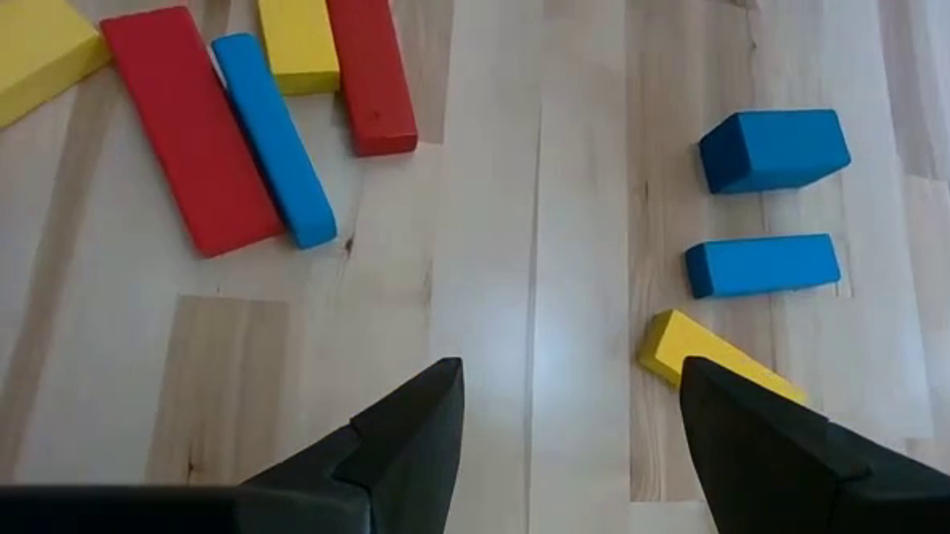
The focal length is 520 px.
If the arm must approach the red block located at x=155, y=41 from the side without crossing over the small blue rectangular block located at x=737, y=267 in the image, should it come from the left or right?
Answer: Left.
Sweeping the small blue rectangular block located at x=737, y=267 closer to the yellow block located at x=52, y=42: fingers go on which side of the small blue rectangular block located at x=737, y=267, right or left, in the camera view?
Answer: Right.
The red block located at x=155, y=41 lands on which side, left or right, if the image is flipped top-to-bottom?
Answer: Left.
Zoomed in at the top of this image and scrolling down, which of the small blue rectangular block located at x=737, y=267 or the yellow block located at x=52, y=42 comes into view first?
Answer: The yellow block.
